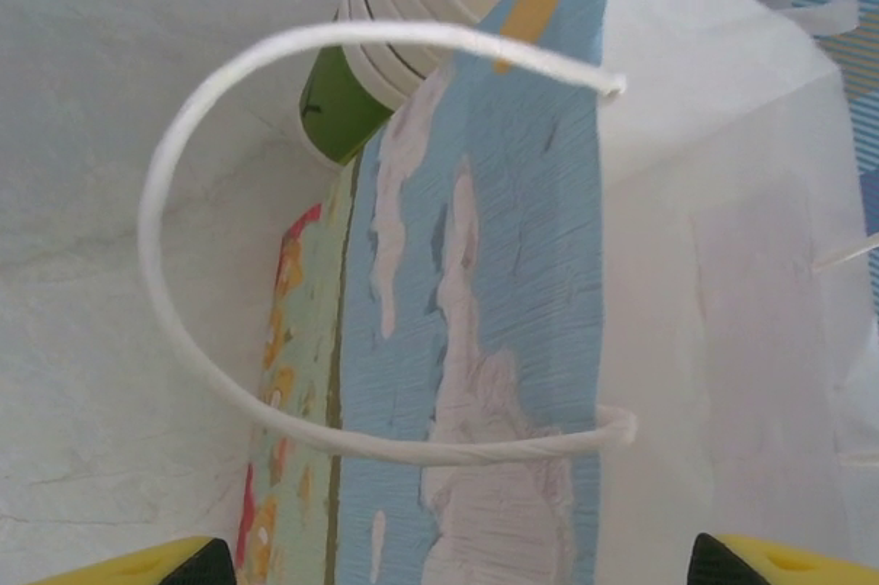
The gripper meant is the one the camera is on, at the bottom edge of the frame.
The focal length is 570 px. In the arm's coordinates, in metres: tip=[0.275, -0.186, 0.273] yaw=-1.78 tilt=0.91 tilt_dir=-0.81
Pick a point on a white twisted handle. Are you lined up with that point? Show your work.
White twisted handle: pixel (618, 424)
Spot straight below the gripper: (173, 521)
Offset right in the picture ≈ 0.023 m
Offset up in the picture ≈ 0.023 m
Picture right, in the arm's axes = (cos(yaw), sin(yaw)) = (cos(-1.78), sin(-1.78)) = (-0.208, -0.978)
Picture up, in the arm's axes = (-sin(yaw), cos(yaw)) = (0.978, -0.208)
Move = offset right · picture right + offset up · picture up = 0.023 · (-0.208, -0.978) + 0.023 · (0.978, -0.208) = (0.018, -0.027) m
Target = tip + move = (0.275, -0.186) + (0.018, -0.027) = (0.293, -0.213) m
Distance to move = √(0.018² + (-0.027)²) = 0.032 m
Lined up (within 0.02 m)? 0.032 ≥ 0.02, so no
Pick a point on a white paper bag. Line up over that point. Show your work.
White paper bag: pixel (741, 354)
Spot straight below the gripper: (173, 521)
Offset right in the picture ≈ 0.146 m
Offset up in the picture ≈ 0.061 m
Picture right, in the arm's axes = (cos(yaw), sin(yaw)) = (cos(-1.78), sin(-1.78)) = (-0.208, -0.978)
Picture up, in the arm's axes = (-sin(yaw), cos(yaw)) = (0.978, -0.208)
Move = offset right · picture right + offset up · picture up = 0.146 · (-0.208, -0.978) + 0.061 · (0.978, -0.208) = (0.029, -0.155) m
Target = tip + move = (0.275, -0.186) + (0.029, -0.155) = (0.304, -0.341) m
Distance to move = √(0.029² + (-0.155)²) = 0.158 m
Already lined up (within 0.02 m)? 0.158 ≥ 0.02, so no
